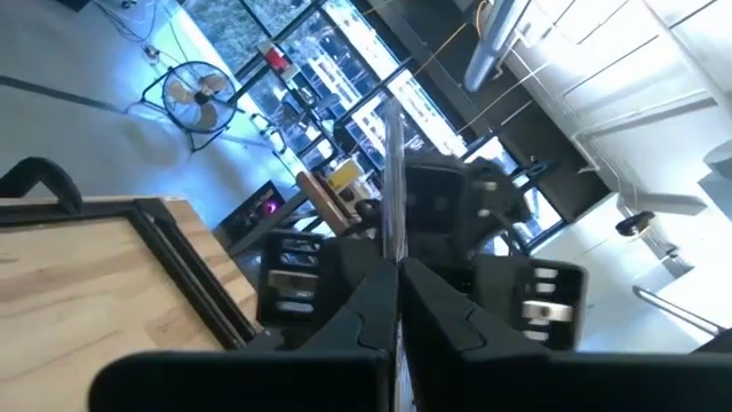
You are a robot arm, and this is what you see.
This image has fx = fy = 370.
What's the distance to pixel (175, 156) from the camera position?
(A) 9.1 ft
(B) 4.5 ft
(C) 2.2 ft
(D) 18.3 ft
A
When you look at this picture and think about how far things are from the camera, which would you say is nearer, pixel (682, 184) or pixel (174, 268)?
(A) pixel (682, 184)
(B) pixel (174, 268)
B
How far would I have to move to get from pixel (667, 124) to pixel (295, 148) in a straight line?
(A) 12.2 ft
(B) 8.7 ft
A
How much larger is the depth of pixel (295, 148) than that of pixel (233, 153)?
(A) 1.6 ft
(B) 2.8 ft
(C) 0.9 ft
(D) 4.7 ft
B
